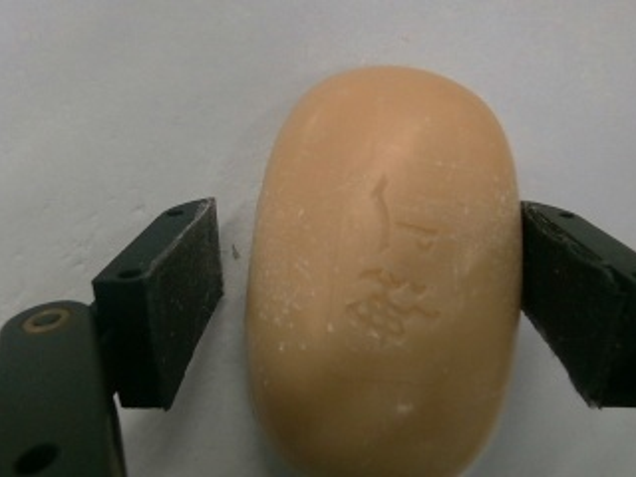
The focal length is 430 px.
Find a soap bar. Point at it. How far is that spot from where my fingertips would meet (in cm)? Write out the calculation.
Where the fingertips would meet: at (357, 220), depth ≈ 10.8 cm
Soap bar: at (382, 293), depth ≈ 7.3 cm
Forward = object depth − fingertip depth = 7.3 − 10.8 = -3.5 cm
Right of the fingertips ≈ 0.3 cm
Down from the fingertips ≈ 1.4 cm
Straight-line distance = √(forward² + right² + down²) = √((-3.5)² + 0.3² + 1.4²) = 3.8 cm
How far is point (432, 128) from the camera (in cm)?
7.9
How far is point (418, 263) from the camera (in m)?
0.074
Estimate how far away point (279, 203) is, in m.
0.081
